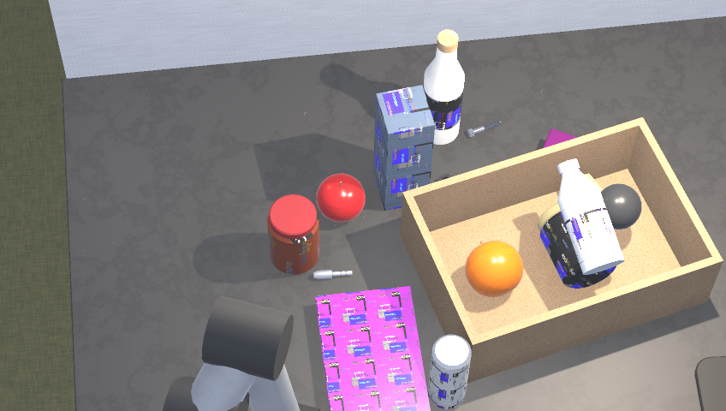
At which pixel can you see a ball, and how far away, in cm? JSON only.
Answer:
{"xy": [621, 205], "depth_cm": 241.4}

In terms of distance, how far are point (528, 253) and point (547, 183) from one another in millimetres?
111

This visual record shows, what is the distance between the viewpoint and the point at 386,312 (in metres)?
2.410

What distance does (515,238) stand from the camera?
2502 millimetres

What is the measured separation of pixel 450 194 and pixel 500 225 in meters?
0.119

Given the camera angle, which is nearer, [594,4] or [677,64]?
[677,64]

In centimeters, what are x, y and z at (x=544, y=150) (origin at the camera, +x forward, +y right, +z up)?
(244.5, 26.3, 8.0)

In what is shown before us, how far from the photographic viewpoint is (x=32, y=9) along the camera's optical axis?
3909mm

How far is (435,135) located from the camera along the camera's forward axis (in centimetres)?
257.3

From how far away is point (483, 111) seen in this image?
262.6 centimetres

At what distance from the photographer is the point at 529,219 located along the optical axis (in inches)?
99.20

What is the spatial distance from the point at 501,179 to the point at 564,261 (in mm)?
154

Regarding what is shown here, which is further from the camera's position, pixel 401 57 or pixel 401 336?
pixel 401 57

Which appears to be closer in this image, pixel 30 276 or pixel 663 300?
pixel 663 300

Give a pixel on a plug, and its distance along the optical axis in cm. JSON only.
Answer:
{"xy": [330, 274], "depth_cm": 245.6}

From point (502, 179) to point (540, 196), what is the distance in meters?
0.110

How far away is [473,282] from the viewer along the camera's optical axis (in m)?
2.407

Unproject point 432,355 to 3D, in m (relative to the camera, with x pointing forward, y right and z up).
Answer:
(2.257, 0.094, -0.202)

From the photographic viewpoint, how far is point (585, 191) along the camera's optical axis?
2.344 metres
